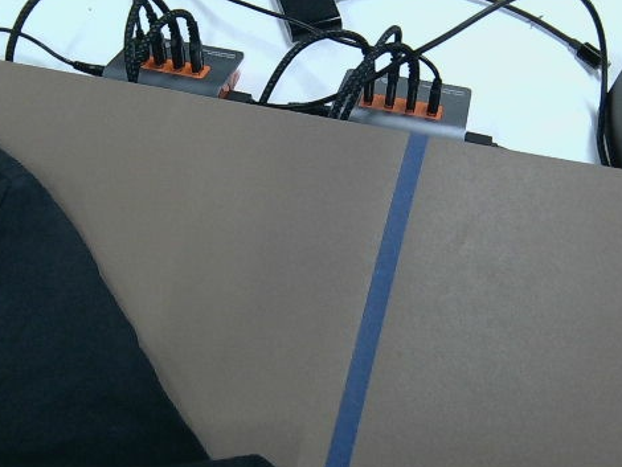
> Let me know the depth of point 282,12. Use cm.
about 52.1 cm
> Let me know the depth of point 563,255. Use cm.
about 30.0 cm
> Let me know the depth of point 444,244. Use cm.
about 30.5 cm
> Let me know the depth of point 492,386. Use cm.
about 27.3 cm
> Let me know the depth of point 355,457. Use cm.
about 26.0 cm
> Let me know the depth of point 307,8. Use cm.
about 51.1 cm
